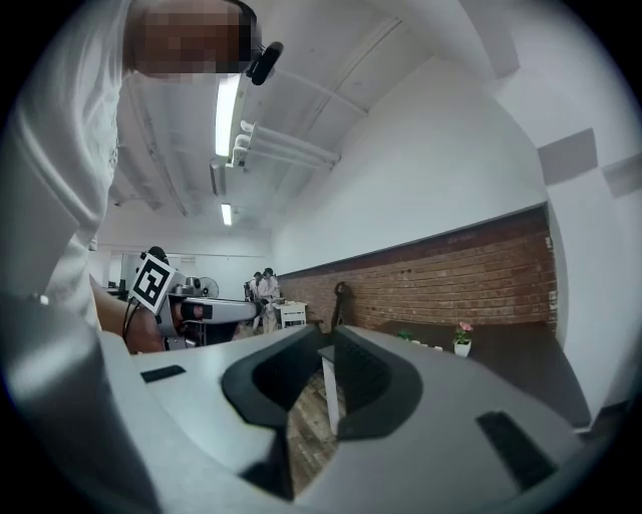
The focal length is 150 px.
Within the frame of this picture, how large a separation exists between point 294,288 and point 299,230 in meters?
1.433

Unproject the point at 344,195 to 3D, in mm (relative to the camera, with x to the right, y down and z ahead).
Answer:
(234, -703, 1794)

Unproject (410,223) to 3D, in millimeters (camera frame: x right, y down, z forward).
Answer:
(663, -225, 1079)

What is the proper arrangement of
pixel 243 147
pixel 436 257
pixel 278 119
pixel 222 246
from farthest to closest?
pixel 222 246, pixel 278 119, pixel 243 147, pixel 436 257

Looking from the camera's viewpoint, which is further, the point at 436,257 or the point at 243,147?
the point at 243,147

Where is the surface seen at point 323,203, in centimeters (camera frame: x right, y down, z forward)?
(-3.1, -73.9, 222.1)

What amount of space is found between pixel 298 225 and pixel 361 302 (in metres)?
1.993

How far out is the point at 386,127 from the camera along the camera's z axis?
3.981 feet

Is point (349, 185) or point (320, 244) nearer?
point (349, 185)

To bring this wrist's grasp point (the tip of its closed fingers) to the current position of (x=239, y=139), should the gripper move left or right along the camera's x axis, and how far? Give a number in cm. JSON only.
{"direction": "left", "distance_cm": 98.7}

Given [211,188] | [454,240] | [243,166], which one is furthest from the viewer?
[211,188]

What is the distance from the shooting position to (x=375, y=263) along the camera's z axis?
1539 mm

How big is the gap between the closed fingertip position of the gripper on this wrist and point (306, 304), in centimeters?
300.6

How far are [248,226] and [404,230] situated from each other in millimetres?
4818

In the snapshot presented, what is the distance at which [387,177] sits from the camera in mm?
1247

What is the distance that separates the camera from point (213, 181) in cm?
199.3

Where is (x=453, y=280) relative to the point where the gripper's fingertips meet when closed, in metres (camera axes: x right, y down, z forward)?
(0.934, 0.152, 0.785)

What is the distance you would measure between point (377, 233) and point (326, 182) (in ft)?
4.221

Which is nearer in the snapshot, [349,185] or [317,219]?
[349,185]

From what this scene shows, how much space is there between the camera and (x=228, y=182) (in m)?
2.463

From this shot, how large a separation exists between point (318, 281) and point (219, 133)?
2.546m

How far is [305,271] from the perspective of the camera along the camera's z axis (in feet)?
9.858

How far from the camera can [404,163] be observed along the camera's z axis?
3.578 ft

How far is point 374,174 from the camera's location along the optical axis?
138.2cm

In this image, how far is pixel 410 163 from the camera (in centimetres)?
104.3

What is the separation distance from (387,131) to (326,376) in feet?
6.988

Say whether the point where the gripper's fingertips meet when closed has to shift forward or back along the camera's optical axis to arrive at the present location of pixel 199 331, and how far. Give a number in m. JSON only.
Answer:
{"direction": "forward", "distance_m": 0.079}
